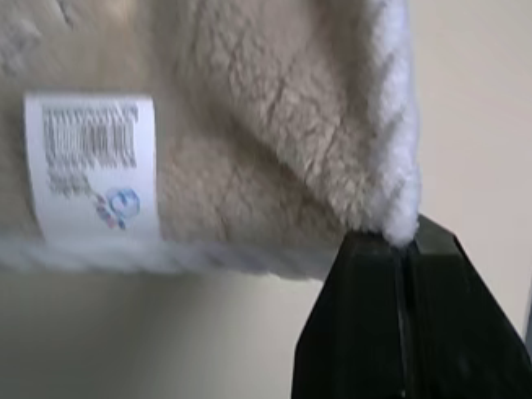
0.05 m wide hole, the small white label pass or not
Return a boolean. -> true
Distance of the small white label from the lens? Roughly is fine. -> 0.15 m
